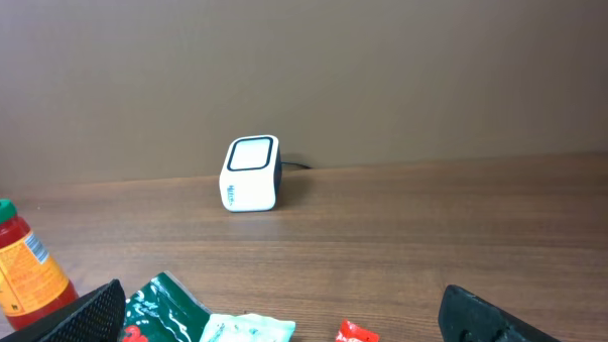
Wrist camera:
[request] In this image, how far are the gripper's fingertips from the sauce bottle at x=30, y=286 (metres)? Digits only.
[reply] 0.334
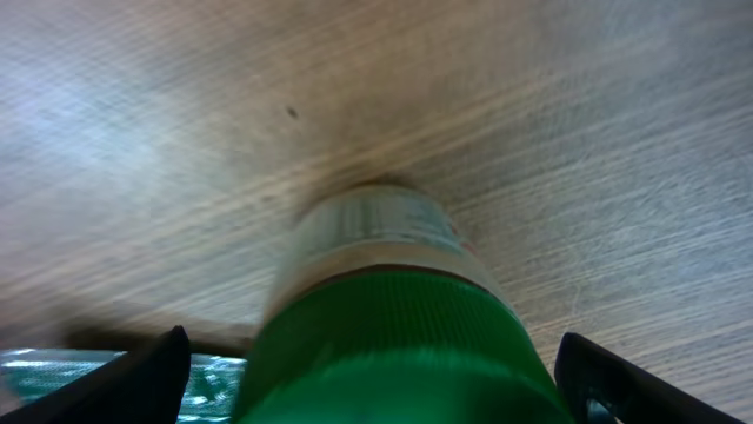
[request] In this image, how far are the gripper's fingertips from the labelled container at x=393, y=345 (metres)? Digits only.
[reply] 0.037
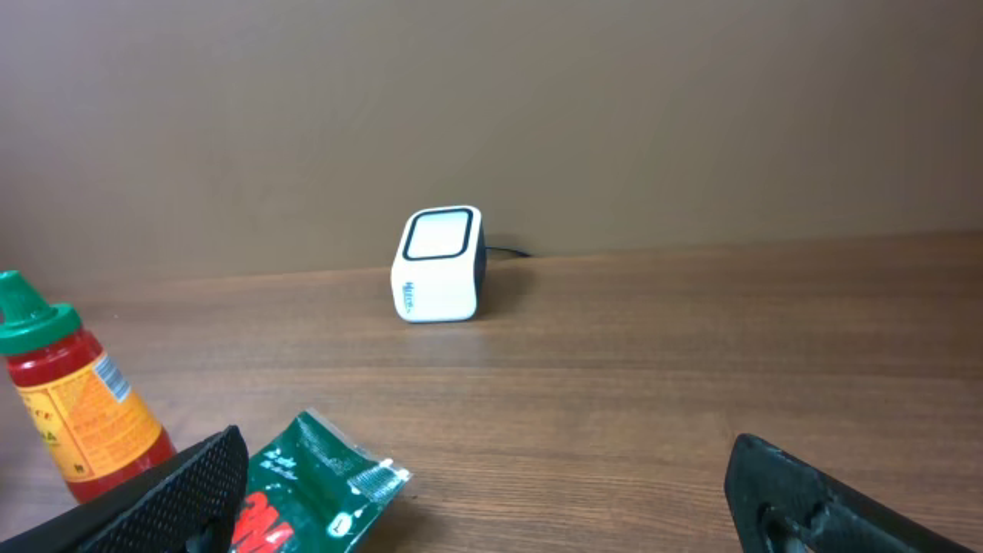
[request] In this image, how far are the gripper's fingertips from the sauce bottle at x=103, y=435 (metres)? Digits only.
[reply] 0.334
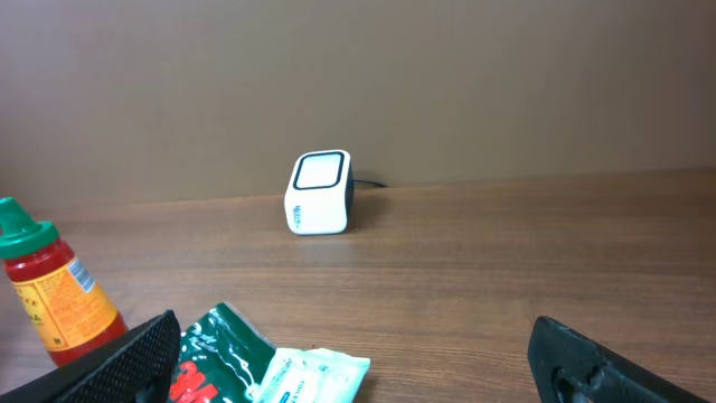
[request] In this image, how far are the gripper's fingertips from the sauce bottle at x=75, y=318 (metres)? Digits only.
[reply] 0.334
